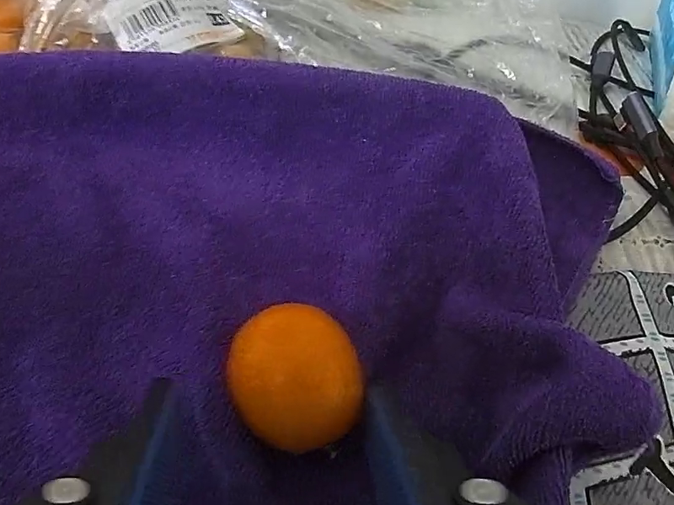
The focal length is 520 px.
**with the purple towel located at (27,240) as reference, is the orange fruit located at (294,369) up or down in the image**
down

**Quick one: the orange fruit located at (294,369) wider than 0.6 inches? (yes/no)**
yes

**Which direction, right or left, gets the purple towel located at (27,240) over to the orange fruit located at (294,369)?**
right

